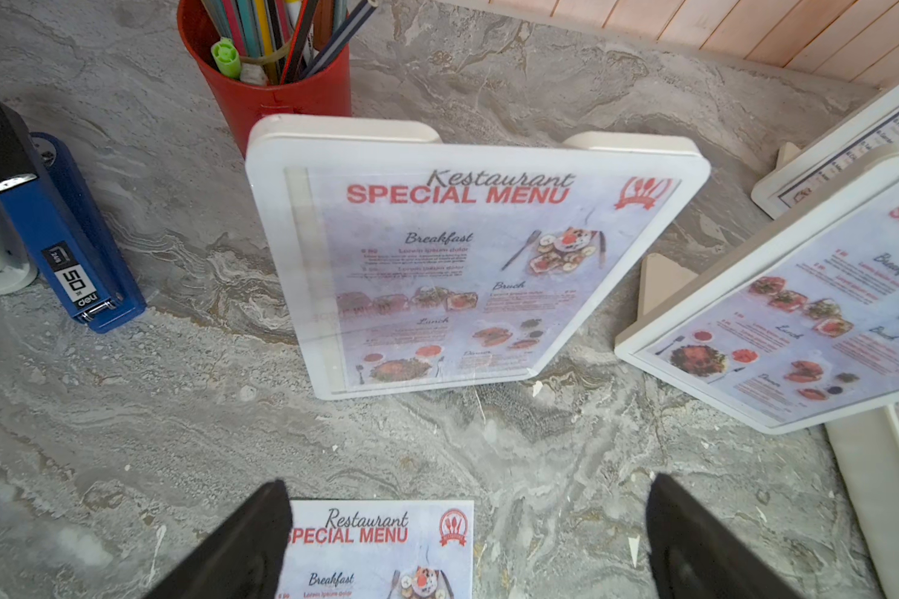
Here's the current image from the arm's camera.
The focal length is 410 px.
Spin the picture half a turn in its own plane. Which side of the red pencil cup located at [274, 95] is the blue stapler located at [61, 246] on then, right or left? right
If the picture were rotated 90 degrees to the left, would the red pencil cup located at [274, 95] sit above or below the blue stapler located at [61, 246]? above
